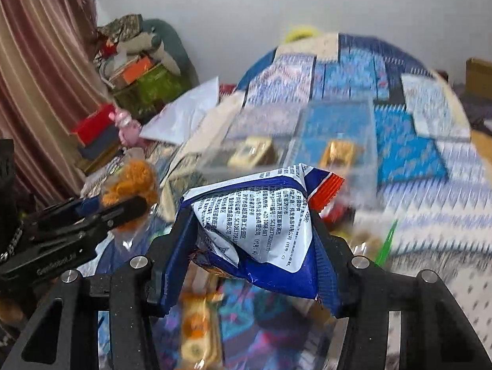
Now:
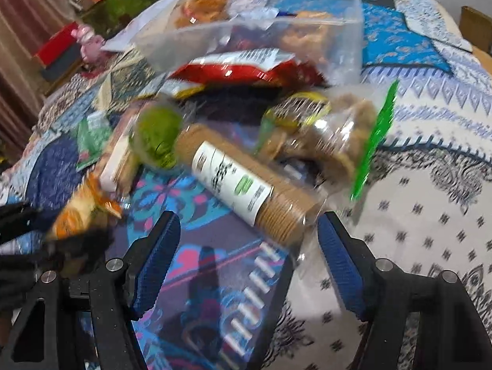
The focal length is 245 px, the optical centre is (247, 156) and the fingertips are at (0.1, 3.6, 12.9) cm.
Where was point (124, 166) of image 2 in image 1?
[210, 277]
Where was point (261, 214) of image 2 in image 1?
[312, 309]
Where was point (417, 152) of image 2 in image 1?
[412, 255]
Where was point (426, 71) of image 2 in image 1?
[426, 182]
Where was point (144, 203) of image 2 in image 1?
[228, 302]
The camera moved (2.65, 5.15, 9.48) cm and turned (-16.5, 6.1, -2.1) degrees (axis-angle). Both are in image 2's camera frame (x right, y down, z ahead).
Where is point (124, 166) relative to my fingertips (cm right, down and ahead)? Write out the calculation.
Same point in image 1: (210, 277)
Lens distortion: too large to triangulate
Depth: about 18.8 cm
Right of the camera: about -10.3 cm
Down from the camera: about 0.8 cm
From the fingertips = (right, down, depth) - fingertips = (-10.3, 0.8, 18.8) - (0.1, 3.6, 12.9) = (-10.4, -2.8, 5.9) cm
Is that point where the fingertips would close? no
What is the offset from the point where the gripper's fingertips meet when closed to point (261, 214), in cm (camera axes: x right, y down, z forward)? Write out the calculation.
Same point in image 1: (312, 309)
Lens distortion: too large to triangulate
Depth: about 12.7 cm
Right of the camera = (x - centre x) * depth / focal length = (261 - 247) * 12.7 / 245 = 0.7 cm
Down from the camera = (y - centre y) * depth / focal length = (214 - 156) * 12.7 / 245 = 3.0 cm
From the fingertips = (right, down, depth) - fingertips = (0.7, 3.0, 12.7) - (0.1, 3.6, 12.9) = (0.6, -0.6, -0.2) cm
Is that point where the fingertips would close? yes
